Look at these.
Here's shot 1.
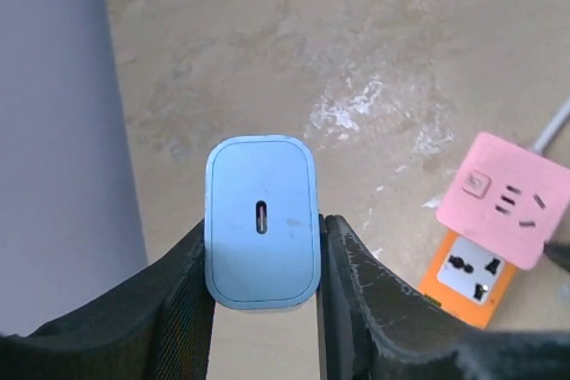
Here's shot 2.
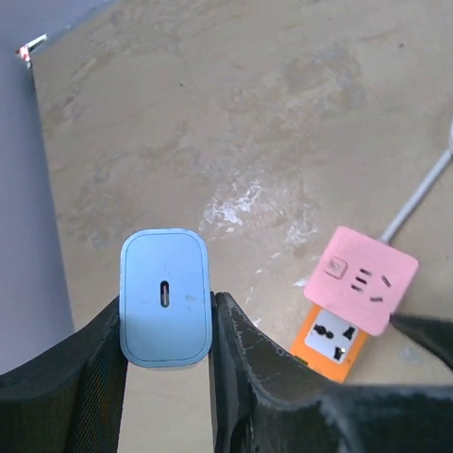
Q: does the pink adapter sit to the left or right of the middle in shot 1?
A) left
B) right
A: B
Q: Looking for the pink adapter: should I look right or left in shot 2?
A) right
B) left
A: A
